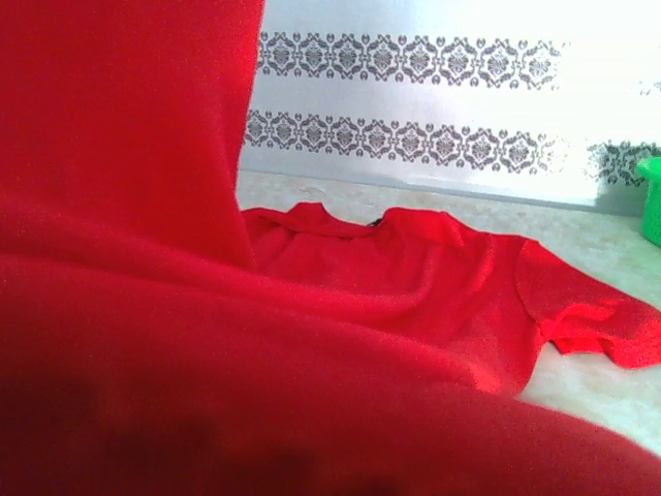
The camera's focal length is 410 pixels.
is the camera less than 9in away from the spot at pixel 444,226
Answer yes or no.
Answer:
No
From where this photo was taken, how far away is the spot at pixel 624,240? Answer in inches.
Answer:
21.9in or so.
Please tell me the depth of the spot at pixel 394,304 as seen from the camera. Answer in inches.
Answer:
Its depth is about 15.1in.
